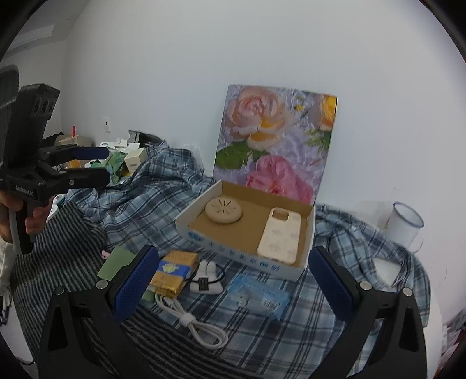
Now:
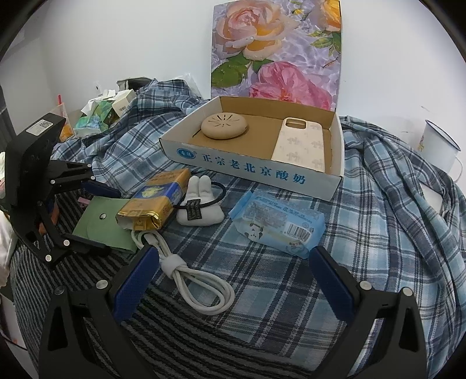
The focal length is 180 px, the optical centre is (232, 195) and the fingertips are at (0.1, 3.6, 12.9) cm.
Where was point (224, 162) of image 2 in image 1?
[224, 250]
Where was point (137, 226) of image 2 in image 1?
[158, 291]
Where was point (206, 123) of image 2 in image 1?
[209, 207]
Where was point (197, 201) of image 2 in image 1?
[206, 279]
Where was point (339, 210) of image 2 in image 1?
[301, 287]
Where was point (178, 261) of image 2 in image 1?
[191, 317]
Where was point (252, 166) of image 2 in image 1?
[244, 256]
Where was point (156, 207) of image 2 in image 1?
[175, 283]
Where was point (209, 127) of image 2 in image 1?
[212, 212]
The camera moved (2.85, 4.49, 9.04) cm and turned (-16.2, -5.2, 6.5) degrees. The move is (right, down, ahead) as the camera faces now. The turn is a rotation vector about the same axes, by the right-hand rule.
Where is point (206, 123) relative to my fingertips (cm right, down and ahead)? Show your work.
Same point in image 1: (209, 207)
Lens distortion: too large to triangulate
Estimated depth ≈ 29.3 cm
Right of the camera ≈ -4.7 cm
Down from the camera ≈ -12.4 cm
Offset = (right, down, depth) - fingertips = (-4.7, -12.4, 29.3) - (0.1, 3.6, 12.9) = (-4.8, -16.0, 16.4) cm
Would closing now pinch that exact spot? no
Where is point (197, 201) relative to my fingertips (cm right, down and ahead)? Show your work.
Same point in image 1: (206, 279)
Lens distortion: small
Without the rotation = (206, 279) rotated by (16.2, 5.2, -6.5) degrees = (230, 224)
Parallax in x = 230 - 197 = 33 px
Pixels from centre = 230 - 232 = -2 px
Depth = (focal length * move right - pixels from centre * move ahead) / parallax = (180 * 2.85 - (-2) * 9.04) / 33 = (513 - (-18.08)) / 33 = 531.08 / 33 = 16.1 cm
Right of the camera = (x - centre x) * depth / focal length = (197 - 232) * 16.1 / 180 = -3.1 cm
Down from the camera = (y - centre y) * depth / focal length = (201 - 195) * 16.1 / 180 = 0.5 cm
Offset = (right, down, depth) - fingertips = (-3.1, 0.5, 16.1) - (0.1, 3.6, 12.9) = (-3.2, -3.1, 3.2) cm
Would closing now pinch that exact spot? no
